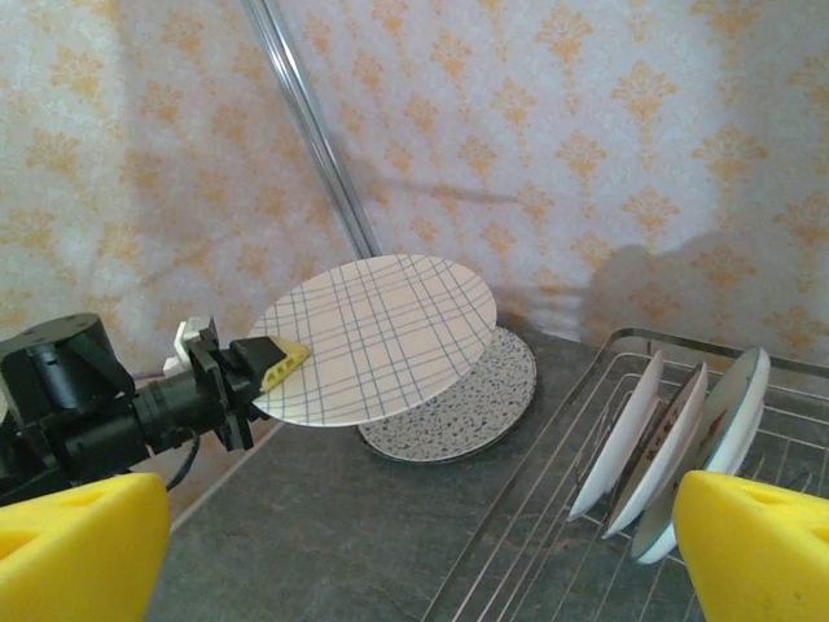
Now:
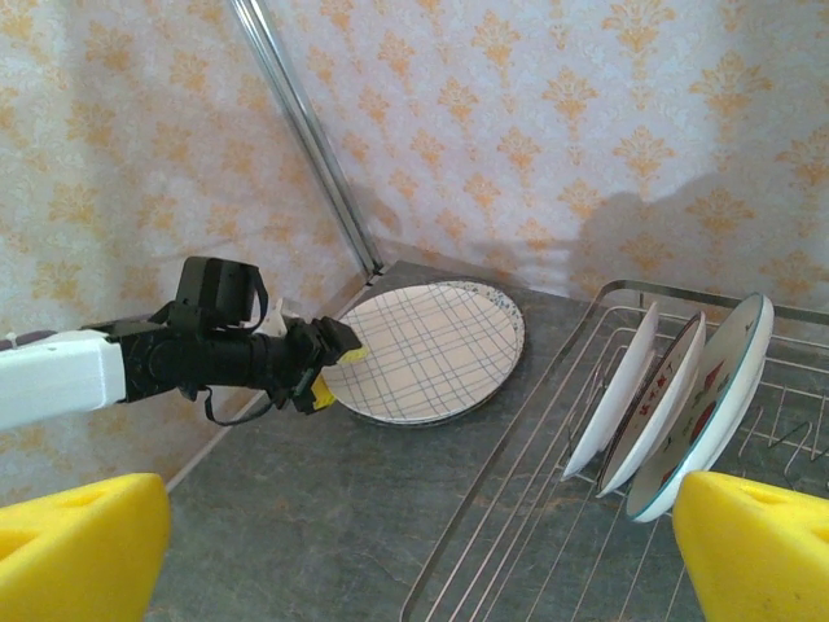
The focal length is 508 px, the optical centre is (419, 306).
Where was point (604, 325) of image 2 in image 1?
[613, 370]
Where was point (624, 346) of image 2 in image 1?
[631, 392]
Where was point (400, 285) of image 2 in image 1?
hidden
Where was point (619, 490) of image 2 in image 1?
[625, 532]
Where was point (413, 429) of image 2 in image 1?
[426, 466]
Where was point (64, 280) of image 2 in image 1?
[104, 311]
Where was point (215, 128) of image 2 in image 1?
[251, 174]
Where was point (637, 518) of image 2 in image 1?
[642, 559]
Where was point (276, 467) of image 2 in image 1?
[292, 497]
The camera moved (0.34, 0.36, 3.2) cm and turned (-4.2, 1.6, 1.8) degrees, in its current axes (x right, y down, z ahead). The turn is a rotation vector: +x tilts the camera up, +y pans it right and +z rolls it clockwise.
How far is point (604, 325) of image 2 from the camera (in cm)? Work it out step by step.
In image 1: (613, 370)
Lens distortion: small
With the camera's turn undone = (613, 370) rotated by (4.2, -1.6, -1.8) degrees = (597, 326)
Shift in x = 597 - 604 = -7 px, too small to triangulate
Estimated depth ~ 64.4 cm
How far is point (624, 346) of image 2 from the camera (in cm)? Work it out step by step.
In image 1: (631, 392)
Lens distortion: small
With the camera's turn undone = (631, 392) rotated by (4.2, -1.6, -1.8) degrees = (615, 347)
Shift in x = 615 - 624 = -9 px, too small to triangulate
Estimated depth ~ 60.5 cm
